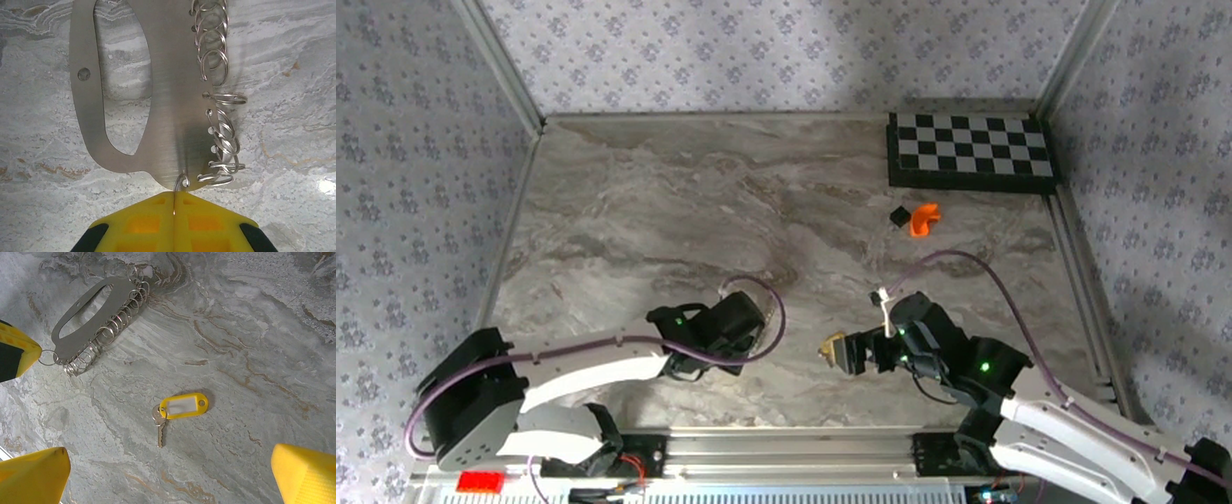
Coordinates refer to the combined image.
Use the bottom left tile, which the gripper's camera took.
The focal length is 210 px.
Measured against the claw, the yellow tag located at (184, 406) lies right.
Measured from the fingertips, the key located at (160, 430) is 0.11 metres away.
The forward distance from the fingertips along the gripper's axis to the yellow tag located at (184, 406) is 0.10 metres.
